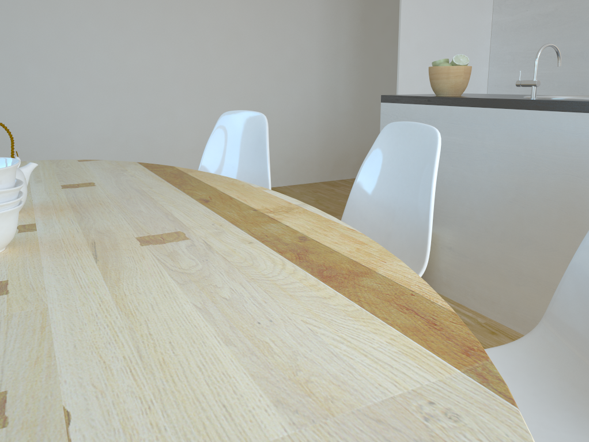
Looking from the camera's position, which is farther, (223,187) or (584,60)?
(584,60)

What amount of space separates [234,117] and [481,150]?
1.08 meters

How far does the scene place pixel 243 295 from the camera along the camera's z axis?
723mm

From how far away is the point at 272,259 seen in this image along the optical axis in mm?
868

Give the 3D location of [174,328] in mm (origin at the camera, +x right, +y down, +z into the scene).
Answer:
(-146, 131, 630)

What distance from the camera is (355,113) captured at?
5.31m

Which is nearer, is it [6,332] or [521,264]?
[6,332]

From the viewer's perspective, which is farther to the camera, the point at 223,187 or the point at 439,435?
the point at 223,187

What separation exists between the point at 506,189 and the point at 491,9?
2.68m

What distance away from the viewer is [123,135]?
4.26m

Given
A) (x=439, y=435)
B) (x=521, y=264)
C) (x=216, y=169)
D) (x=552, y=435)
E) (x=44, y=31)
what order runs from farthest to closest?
(x=44, y=31)
(x=216, y=169)
(x=521, y=264)
(x=552, y=435)
(x=439, y=435)

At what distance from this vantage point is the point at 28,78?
12.6ft

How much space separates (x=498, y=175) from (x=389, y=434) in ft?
6.15

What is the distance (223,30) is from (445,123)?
2.79 metres

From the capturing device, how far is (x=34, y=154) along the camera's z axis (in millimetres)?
3985

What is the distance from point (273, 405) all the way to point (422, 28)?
3836 millimetres

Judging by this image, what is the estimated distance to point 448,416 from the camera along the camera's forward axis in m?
0.47

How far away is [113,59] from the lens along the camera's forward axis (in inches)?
161

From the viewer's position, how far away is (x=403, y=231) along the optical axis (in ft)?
4.96

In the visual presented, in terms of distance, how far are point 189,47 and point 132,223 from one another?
364 cm

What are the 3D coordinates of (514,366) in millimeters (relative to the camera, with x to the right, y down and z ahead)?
(438, 289, 1034)

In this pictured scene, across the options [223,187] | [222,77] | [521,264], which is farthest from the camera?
[222,77]

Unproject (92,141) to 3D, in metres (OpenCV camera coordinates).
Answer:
(-1.66, -0.65, 4.16)
